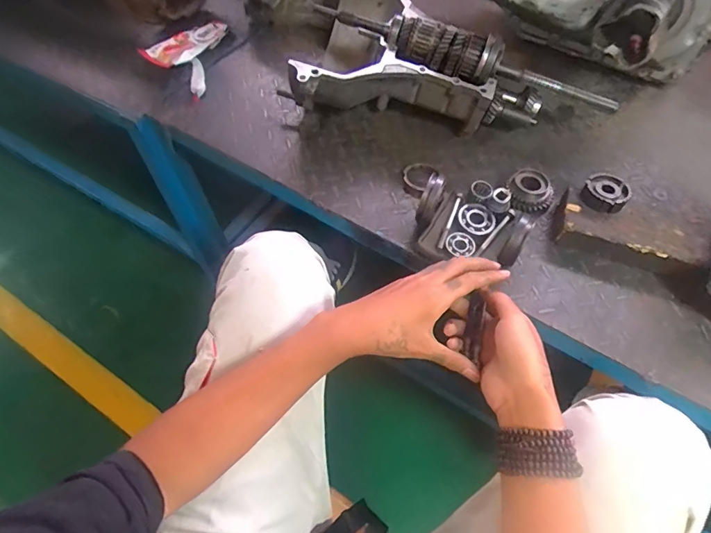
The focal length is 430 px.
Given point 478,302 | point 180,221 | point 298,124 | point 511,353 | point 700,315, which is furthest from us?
point 180,221

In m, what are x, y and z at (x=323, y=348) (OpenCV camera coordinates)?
(-0.031, 0.080, 0.424)

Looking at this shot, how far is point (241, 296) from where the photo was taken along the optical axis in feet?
1.60

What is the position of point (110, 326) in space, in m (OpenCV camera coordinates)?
(-0.785, 0.192, 1.390)

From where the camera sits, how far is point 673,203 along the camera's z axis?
2.204 feet

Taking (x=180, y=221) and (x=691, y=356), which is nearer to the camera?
(x=691, y=356)

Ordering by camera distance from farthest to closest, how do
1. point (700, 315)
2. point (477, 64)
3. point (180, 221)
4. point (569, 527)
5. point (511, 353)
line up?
point (180, 221), point (477, 64), point (700, 315), point (511, 353), point (569, 527)

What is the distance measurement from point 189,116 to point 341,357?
0.58 metres

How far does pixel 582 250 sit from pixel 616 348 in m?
0.14

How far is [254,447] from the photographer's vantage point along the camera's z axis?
0.45 m

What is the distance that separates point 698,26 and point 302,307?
76.5 cm

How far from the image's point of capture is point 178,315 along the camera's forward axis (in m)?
1.42

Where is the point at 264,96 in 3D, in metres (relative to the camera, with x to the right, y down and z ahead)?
(-0.174, -0.324, 0.829)

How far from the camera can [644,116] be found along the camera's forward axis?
782 millimetres

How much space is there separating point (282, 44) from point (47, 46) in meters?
0.42

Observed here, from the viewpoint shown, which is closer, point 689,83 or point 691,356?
point 691,356

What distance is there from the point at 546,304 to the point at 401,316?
24.1cm

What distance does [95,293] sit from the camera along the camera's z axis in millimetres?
1404

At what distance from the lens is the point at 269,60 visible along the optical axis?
0.88m

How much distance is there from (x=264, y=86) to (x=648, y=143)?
2.300 ft

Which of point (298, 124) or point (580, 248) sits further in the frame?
point (298, 124)

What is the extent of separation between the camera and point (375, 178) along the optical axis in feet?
2.30

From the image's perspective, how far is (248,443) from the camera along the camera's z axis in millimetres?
426
